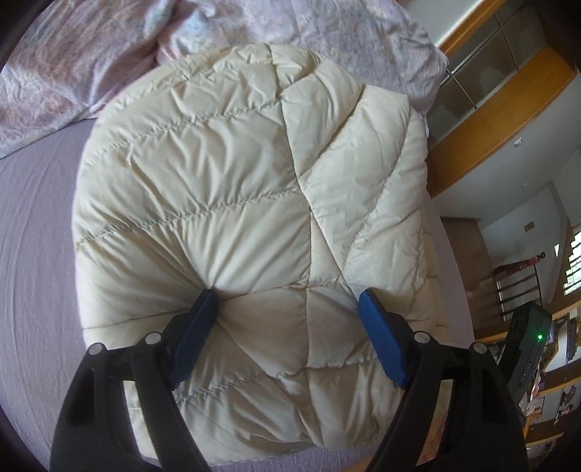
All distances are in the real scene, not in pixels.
### How much distance lies between pixel x=452, y=220 and pixel x=455, y=183, point to point? Roughly is fine.
Around 1.42 m.

### distance from camera to pixel x=445, y=170? Roughly is fine.
Around 1.18 m.

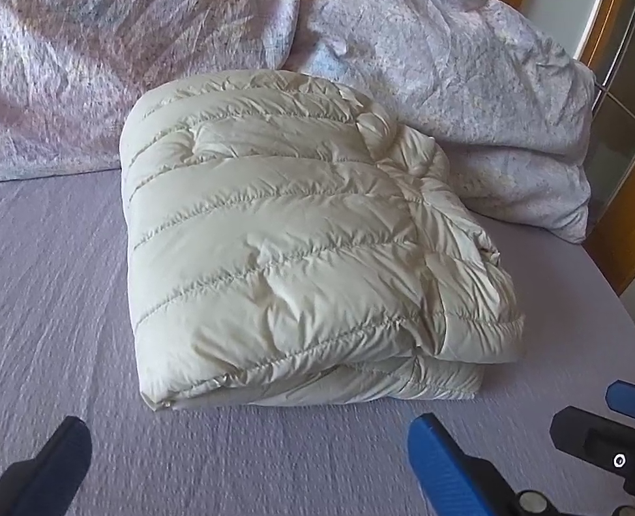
### How much distance lies between pixel x=193, y=478 and pixel x=56, y=102, point to point? Roughly is fine.
Around 0.39 m.

### distance from camera to pixel x=193, y=478? Roughly is fine.
Around 0.20 m.

